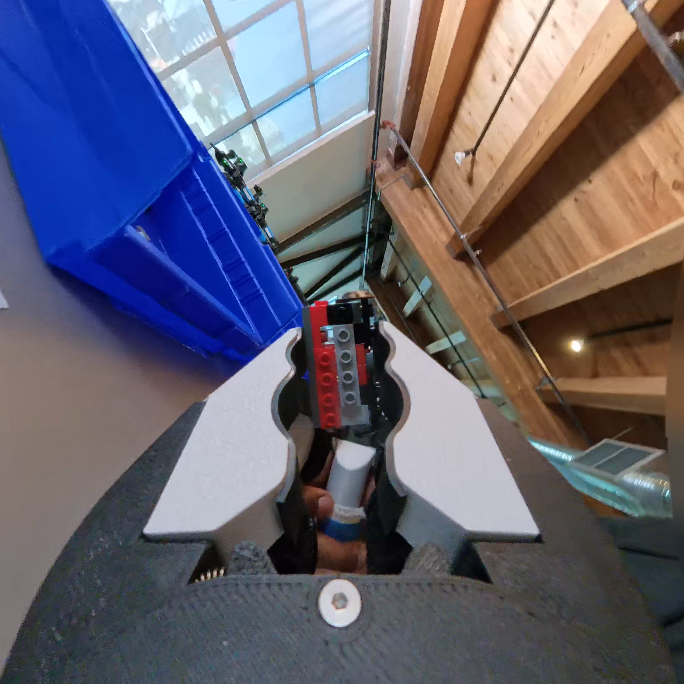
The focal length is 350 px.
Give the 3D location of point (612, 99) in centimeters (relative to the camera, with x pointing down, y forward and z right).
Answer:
(-163.3, 255.1, 185.1)

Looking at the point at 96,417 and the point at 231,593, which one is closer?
the point at 231,593

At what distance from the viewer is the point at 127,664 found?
4.1 centimetres

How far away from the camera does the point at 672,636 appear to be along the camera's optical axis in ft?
0.827

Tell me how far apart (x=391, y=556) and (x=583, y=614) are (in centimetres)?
15.0

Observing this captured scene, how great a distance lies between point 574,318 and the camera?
3.982 m

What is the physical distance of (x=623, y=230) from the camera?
2936 millimetres

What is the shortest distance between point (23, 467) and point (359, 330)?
0.129 meters

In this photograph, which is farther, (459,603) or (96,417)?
(96,417)

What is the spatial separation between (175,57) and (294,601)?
3733mm

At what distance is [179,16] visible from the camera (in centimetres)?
260.7

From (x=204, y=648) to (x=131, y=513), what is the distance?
0.031 m

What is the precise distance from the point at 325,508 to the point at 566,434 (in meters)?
5.814

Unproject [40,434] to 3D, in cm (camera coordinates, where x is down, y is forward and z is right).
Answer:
(3.7, 13.4, -11.7)

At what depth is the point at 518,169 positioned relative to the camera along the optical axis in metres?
3.229

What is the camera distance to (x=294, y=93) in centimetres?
369.3

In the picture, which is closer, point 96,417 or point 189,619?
point 189,619

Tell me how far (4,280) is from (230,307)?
0.727 feet

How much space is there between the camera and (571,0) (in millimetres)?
2499

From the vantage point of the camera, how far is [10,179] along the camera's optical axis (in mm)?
217

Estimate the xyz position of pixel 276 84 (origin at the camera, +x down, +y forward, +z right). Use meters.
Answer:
(-2.410, 3.517, -0.619)
